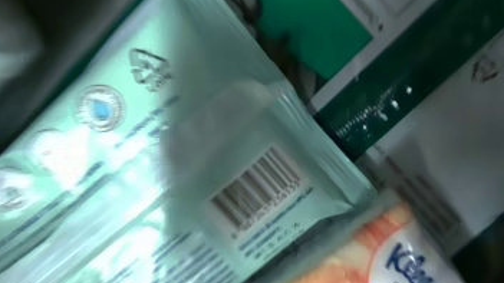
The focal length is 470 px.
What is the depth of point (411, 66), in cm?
14.4
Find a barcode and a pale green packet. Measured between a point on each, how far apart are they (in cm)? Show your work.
Barcode: at (266, 183), depth ≈ 13.5 cm
Pale green packet: at (177, 151), depth ≈ 13.2 cm
Difference across the image ≈ 2.7 cm
Depth difference = 13.5 − 13.2 = 0.3 cm
Distance = √(difference across the image² + depth difference²) = √(2.7² + 0.3²) = 2.7 cm
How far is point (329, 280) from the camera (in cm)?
13.5
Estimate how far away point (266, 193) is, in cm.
13.5
